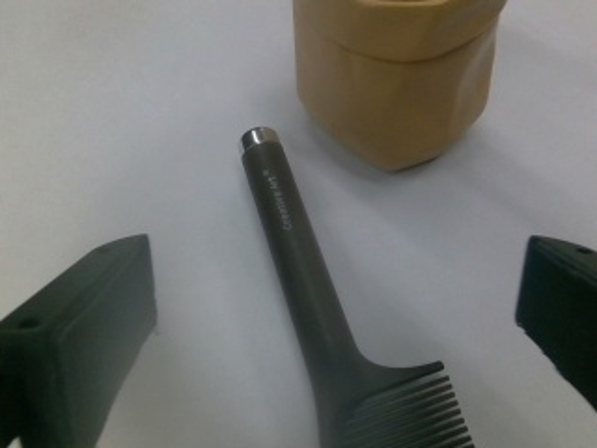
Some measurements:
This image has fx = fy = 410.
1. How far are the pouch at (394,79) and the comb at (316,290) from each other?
roughly 0.079 m
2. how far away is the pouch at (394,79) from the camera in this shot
roughly 0.138 m
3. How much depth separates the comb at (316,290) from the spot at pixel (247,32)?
roughly 0.087 m
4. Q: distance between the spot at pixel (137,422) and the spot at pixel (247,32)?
roughly 0.206 m
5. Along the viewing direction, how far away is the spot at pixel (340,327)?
roughly 0.143 m
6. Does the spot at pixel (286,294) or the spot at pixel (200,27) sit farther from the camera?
the spot at pixel (200,27)
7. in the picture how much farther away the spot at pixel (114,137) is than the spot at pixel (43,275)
roughly 0.033 m
